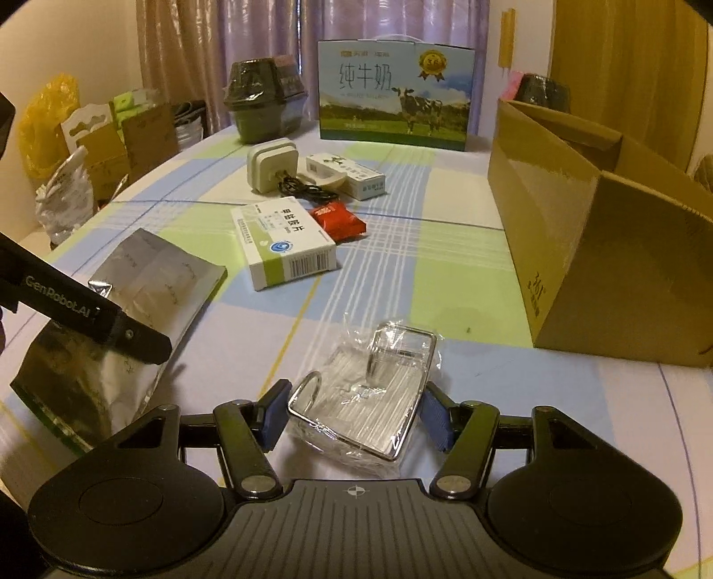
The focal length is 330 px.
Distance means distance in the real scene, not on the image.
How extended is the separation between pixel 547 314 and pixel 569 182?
85 mm

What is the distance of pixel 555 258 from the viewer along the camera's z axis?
7.22 inches

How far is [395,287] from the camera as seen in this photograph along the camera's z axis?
26.0cm

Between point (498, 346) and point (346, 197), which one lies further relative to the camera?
point (346, 197)

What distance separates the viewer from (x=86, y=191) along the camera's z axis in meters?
0.845

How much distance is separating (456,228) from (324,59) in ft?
1.340

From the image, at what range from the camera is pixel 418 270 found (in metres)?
0.277

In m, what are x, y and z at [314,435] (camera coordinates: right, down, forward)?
(-0.016, 0.051, 0.125)

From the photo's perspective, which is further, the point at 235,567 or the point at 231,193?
the point at 231,193

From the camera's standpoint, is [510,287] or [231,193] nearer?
[510,287]

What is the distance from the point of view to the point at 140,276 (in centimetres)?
19.1

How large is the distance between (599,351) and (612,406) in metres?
0.045

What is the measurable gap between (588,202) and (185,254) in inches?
10.81

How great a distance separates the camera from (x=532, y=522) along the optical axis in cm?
4.2

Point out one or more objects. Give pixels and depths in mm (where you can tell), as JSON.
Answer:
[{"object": "red packet", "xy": [339, 218], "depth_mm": 305}, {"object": "open cardboard box", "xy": [593, 250], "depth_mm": 150}, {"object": "white medicine box", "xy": [285, 243], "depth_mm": 262}, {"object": "clear plastic packet", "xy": [374, 397]}, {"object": "milk carton case", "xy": [395, 94], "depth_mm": 490}, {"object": "small white carton", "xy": [352, 174], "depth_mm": 369}]

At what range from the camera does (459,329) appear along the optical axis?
0.740ft

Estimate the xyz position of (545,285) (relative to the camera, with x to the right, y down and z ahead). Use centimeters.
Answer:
(13.0, -1.5, 20.0)

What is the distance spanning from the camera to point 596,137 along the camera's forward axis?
1.109ft
